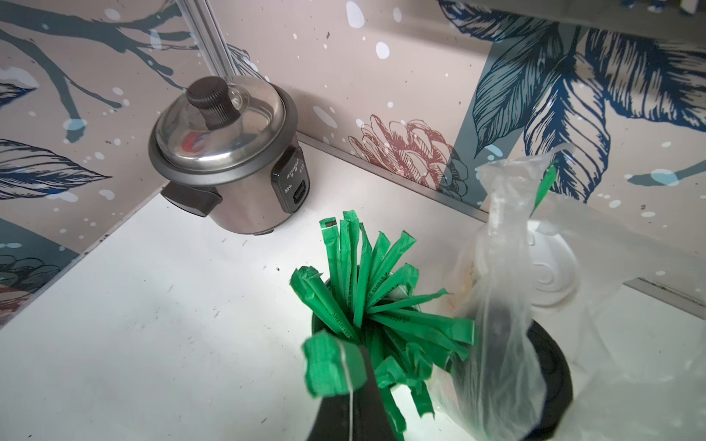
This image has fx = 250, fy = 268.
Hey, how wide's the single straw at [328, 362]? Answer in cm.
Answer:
1.9
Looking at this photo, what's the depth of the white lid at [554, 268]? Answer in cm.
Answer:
21.9
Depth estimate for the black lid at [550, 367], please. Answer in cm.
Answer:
18.3
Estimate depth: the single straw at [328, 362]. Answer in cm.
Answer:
7.8
